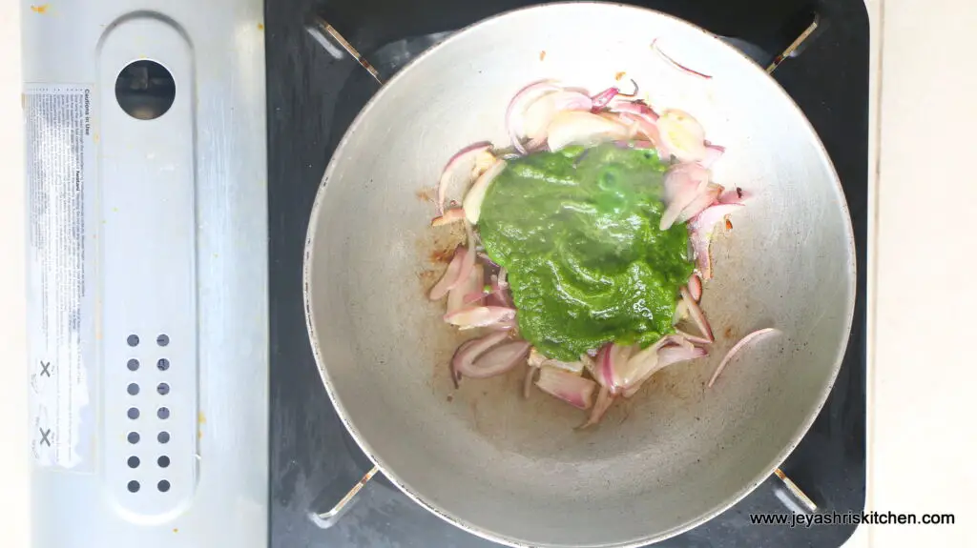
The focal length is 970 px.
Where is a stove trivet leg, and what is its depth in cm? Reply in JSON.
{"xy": [334, 34], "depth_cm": 38.3}
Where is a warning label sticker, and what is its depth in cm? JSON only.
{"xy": [58, 271], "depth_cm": 38.9}
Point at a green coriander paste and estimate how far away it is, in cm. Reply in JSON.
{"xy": [586, 247], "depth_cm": 39.0}
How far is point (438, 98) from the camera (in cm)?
36.4
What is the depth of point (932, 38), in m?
0.418
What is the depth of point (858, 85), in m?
0.388
